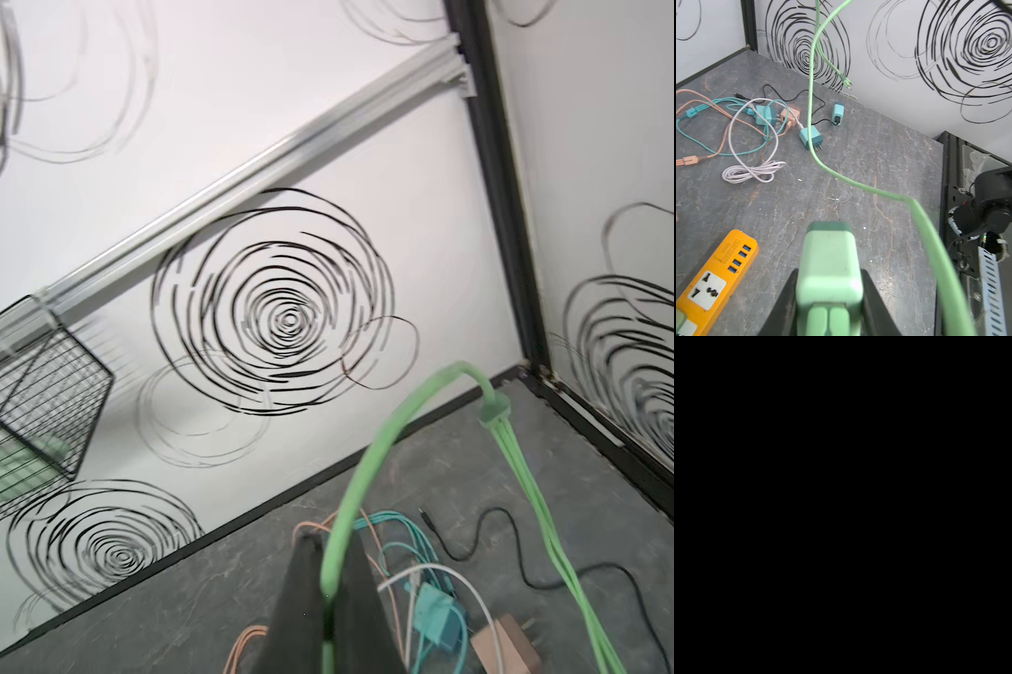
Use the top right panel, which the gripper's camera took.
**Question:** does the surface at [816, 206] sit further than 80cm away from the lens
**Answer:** No.

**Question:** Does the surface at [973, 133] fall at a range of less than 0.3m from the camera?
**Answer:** No.

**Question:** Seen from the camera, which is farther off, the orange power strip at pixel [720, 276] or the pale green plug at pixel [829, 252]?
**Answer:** The orange power strip.

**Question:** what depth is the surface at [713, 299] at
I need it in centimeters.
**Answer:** Around 23.2cm.

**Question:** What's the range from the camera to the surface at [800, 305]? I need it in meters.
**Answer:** Around 0.068m.

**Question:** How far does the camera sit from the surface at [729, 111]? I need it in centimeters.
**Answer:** Around 44.6cm.

